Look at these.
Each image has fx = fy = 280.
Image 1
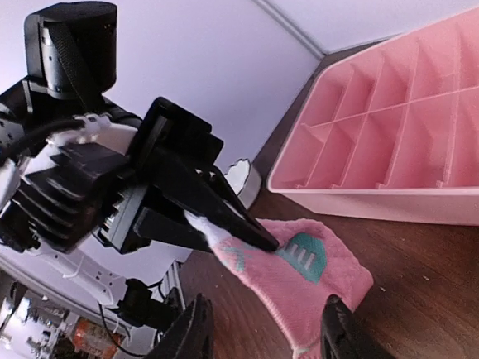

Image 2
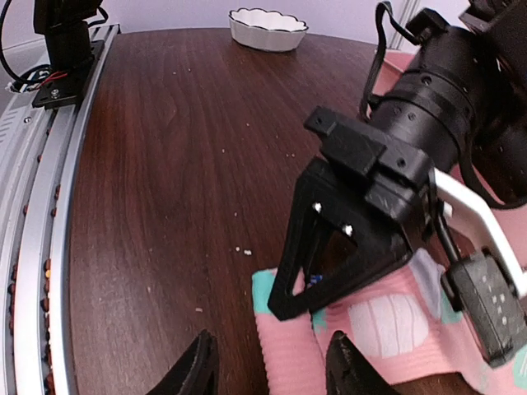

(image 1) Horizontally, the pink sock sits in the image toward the right.
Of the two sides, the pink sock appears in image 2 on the right.
